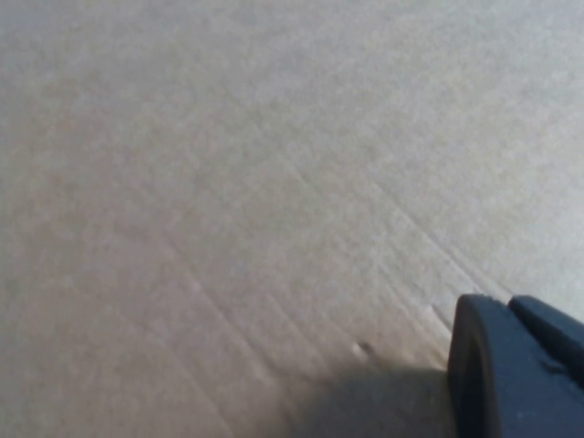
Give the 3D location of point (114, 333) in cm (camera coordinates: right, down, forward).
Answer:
(-3.6, 2.2, 11.6)

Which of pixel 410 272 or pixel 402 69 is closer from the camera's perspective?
pixel 410 272

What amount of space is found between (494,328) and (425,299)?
0.037 m

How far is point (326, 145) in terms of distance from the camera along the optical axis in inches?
6.39

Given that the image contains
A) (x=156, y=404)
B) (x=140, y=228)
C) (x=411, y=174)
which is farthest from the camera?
(x=411, y=174)

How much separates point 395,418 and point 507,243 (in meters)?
0.065

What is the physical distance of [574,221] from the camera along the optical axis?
0.166 metres

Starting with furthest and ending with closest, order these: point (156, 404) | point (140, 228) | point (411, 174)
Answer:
point (411, 174)
point (140, 228)
point (156, 404)

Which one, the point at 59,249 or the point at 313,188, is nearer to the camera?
the point at 59,249

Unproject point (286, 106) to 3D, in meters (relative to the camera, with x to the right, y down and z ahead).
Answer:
(0.000, -0.037, 0.169)

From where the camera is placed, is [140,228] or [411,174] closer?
[140,228]

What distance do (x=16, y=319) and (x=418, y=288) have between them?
9.2 cm

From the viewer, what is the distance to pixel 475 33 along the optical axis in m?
0.215

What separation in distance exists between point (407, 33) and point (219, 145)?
96 mm

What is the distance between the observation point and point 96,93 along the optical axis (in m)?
0.154

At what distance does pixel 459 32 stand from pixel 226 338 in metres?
0.157

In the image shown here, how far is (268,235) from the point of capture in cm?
13.9

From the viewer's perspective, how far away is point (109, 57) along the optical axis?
164 mm

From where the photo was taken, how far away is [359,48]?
0.194 meters

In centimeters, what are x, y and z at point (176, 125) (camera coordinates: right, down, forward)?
(-3.0, -2.8, 15.4)

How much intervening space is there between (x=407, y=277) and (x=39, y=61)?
11.8 cm

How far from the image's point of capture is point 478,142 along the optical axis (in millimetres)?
178

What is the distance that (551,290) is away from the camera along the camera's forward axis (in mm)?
149
